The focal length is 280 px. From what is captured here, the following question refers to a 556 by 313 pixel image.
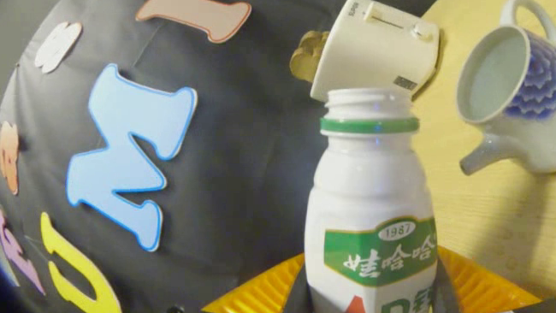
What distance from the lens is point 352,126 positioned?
9.1 cm

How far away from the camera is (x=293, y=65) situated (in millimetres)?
458

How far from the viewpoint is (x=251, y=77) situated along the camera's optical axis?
547 mm

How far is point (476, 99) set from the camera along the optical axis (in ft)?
0.349

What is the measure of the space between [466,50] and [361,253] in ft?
1.020

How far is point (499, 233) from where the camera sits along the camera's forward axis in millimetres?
132

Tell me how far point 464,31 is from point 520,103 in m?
0.290

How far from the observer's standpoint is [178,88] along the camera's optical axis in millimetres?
544

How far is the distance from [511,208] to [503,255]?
0.038m

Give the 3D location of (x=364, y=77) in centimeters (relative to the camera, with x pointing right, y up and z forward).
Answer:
(12.5, 13.4, 37.5)

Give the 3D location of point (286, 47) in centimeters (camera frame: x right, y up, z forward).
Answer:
(0.8, 26.5, 55.2)

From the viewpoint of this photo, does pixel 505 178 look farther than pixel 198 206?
No

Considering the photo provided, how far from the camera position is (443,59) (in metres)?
0.308

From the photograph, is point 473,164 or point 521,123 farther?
point 473,164

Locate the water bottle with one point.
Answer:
[371, 231]

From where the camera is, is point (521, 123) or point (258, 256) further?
point (258, 256)

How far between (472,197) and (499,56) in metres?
0.141

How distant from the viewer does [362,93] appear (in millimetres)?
91
